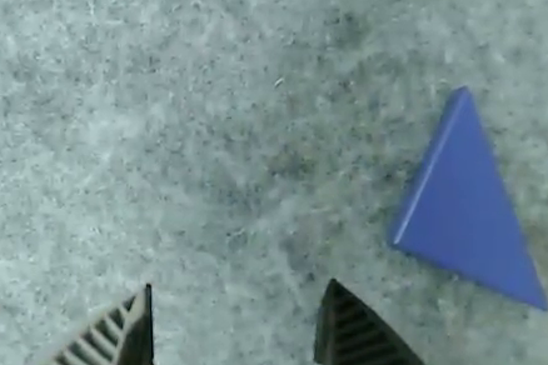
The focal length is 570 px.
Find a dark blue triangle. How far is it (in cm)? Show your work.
Position in the image: (467, 200)
Endpoints: (391, 239), (508, 196)
Size in the image = sqrt((508 - 391)^2 + (239 - 196)^2) = 125 px
Real size: about 3.6 cm
Distance from the camera = focal length * real size / size in the image = 570 * 3.6 / 125 = 16.4 cm
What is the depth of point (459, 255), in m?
0.164
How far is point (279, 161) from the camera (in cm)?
16.6
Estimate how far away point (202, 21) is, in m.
0.164
